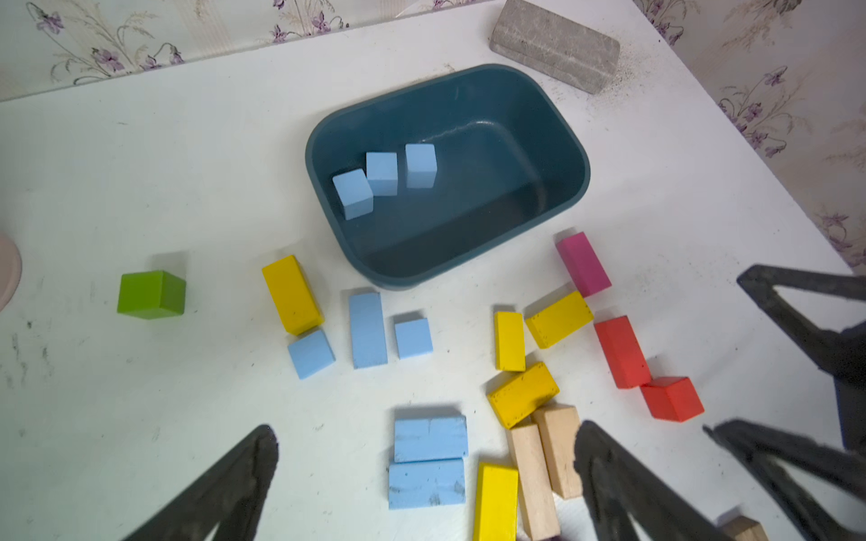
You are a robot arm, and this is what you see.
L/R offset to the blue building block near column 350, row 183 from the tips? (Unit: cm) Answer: 7.3 centimeters to the left
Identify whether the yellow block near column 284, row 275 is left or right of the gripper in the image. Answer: left
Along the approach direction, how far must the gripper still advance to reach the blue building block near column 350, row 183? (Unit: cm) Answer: 22.5 centimeters
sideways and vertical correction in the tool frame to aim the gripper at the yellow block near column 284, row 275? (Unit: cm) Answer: 12.1 centimeters to the left, then 3.4 centimeters down
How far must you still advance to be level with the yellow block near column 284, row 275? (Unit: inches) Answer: 6.5 inches
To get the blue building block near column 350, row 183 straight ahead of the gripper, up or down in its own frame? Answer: up
